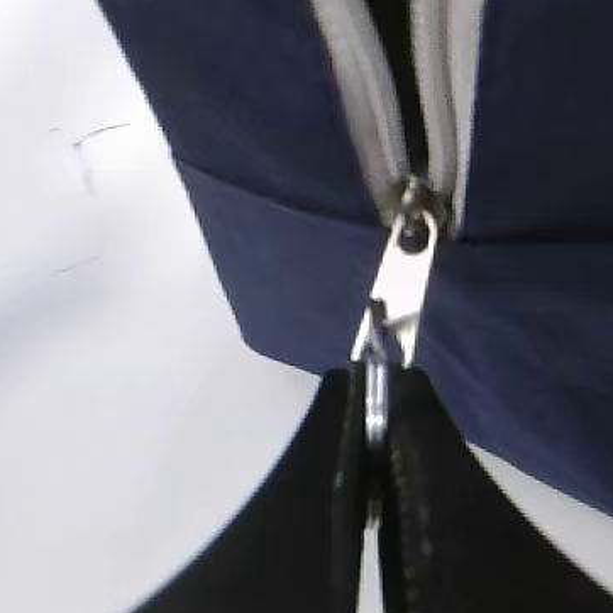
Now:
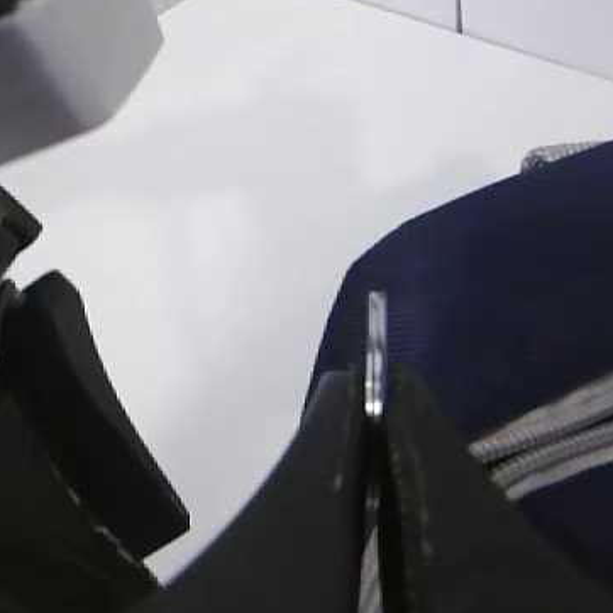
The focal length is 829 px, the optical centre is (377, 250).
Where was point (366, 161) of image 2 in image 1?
out of view
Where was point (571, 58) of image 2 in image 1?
out of view
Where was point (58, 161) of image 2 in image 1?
out of view
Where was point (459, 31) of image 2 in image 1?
out of view
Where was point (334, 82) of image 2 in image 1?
out of view
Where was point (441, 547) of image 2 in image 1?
on the gripper
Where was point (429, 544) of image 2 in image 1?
on the gripper
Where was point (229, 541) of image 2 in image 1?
on the gripper
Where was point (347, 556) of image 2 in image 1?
on the gripper
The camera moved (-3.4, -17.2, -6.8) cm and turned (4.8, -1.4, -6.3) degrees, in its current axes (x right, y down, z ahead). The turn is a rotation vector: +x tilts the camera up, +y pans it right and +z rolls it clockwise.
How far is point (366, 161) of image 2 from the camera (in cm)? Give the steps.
In image 1: out of view, so can't triangulate
Depth by eye ≈ 57.8 cm
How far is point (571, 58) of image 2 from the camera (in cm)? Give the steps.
In image 1: out of view, so can't triangulate
Depth by eye ≈ 64.5 cm
